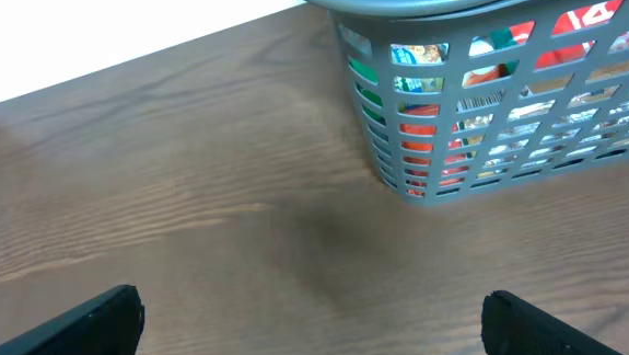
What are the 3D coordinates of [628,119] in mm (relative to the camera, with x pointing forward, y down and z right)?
(253, -41, 224)

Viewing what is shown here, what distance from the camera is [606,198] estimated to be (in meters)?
0.339

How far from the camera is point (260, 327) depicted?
345 mm

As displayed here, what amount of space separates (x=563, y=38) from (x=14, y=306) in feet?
1.882

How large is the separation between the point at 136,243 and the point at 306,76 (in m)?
0.310

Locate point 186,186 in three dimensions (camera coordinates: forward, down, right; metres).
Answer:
(0.447, 0.012, -0.162)

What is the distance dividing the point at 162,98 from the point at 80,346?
52.5 centimetres

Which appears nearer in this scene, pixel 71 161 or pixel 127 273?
pixel 127 273

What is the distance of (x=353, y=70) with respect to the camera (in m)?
0.207

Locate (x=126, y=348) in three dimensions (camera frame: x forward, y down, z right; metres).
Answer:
(0.089, 0.044, -0.048)

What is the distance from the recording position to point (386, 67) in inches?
6.98

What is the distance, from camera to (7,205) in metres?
0.496

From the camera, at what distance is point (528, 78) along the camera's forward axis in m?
0.184

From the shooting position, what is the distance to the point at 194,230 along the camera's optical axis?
0.414 m

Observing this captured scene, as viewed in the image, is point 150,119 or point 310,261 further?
point 150,119

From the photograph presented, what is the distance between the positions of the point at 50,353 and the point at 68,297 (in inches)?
16.80

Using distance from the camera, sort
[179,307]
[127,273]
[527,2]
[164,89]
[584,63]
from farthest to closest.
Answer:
[164,89], [127,273], [179,307], [584,63], [527,2]

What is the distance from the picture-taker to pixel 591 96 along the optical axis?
0.219 m

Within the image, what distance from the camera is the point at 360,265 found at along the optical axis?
1.165 feet

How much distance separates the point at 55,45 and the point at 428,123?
626 mm

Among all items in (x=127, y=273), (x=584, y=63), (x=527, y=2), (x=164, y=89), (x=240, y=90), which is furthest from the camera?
(x=164, y=89)

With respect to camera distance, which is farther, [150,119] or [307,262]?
[150,119]

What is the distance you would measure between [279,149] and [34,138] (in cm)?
41.8
